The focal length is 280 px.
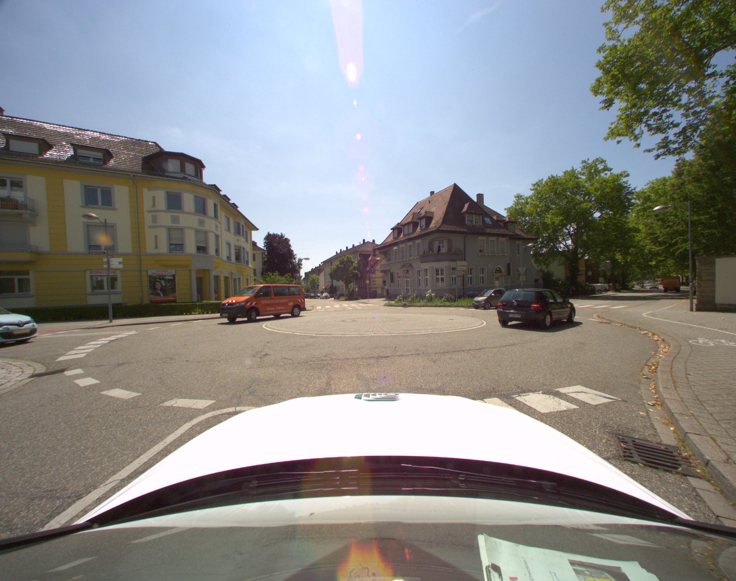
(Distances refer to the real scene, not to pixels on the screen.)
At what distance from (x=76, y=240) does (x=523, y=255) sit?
47734 millimetres

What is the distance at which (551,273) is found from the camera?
4172cm

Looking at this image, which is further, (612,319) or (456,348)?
(612,319)

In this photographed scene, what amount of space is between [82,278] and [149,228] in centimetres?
580

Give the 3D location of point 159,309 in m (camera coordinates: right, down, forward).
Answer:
(-14.21, 1.34, 18.33)

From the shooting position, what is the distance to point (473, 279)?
34.0 meters

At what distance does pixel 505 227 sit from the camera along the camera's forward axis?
40.6 metres

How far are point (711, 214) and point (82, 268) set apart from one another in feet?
131

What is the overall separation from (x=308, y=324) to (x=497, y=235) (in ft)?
101

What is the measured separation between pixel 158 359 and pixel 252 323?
253 inches

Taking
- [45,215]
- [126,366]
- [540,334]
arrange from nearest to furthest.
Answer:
[126,366], [540,334], [45,215]

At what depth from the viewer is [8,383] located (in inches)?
204

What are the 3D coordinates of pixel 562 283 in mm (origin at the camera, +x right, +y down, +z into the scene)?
(31484, -888, 45712)

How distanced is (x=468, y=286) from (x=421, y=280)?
5.70 meters

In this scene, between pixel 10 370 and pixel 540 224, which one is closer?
pixel 10 370

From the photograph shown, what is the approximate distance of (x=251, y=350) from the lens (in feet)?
22.8

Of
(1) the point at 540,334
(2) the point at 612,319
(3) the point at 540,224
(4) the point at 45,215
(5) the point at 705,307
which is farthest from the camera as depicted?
(3) the point at 540,224

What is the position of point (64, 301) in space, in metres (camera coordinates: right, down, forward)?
(-22.83, 0.93, 20.37)

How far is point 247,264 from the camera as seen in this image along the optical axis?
133ft

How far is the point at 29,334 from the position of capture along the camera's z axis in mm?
9523

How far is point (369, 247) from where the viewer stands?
248 ft

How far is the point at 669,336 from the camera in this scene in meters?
7.48

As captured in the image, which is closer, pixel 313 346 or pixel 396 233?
pixel 313 346
